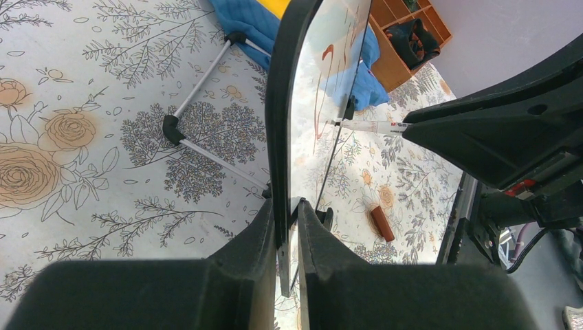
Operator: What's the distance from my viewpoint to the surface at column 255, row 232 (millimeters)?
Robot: 98
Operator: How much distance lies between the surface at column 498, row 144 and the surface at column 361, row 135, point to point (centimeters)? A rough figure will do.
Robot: 21
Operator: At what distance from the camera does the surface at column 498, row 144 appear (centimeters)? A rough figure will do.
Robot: 20
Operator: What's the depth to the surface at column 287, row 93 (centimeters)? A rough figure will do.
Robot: 8
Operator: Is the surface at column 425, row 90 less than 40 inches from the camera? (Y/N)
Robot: Y
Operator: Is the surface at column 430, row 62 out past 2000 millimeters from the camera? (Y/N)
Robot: N
